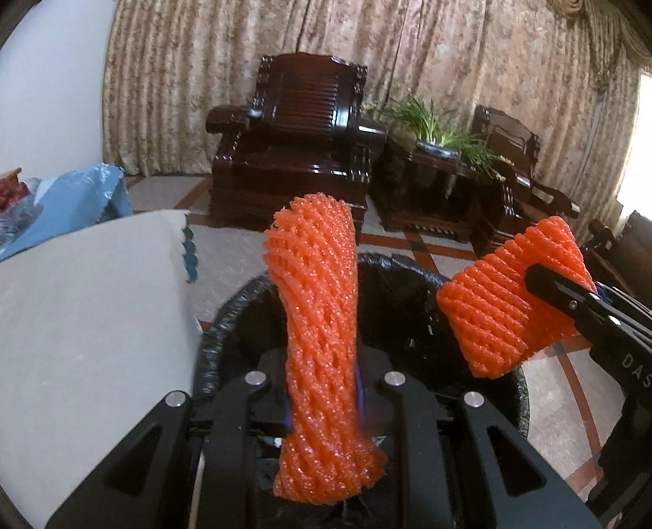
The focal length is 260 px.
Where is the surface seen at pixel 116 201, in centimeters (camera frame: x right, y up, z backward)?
(-80.4, 24.5, -74.8)

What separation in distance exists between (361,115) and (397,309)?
1.60 m

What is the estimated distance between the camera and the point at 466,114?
1.60 meters

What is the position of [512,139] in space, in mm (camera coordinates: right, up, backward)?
(1584, 1066, -1626)

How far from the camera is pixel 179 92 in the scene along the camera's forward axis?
1.50 m

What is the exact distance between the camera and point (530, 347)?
10.5 centimetres

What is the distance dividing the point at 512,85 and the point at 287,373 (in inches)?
102.65

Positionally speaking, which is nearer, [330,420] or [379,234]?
[330,420]

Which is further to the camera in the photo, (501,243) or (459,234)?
(459,234)

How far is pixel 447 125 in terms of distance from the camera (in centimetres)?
166.4

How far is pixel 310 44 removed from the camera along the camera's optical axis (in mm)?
1331

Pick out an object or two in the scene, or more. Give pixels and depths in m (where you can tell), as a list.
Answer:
- black-lined trash bin (238, 311): 0.238 m
- pale cloth (76, 319)
- orange foam fruit net (318, 328)

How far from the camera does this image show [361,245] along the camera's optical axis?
4.475ft

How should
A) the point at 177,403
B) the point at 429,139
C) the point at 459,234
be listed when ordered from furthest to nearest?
the point at 459,234 > the point at 429,139 > the point at 177,403

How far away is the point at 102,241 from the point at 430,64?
83.31 inches

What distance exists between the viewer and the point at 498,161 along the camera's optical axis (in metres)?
1.33

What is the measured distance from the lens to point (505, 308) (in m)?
0.12

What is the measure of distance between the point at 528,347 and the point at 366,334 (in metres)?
0.28
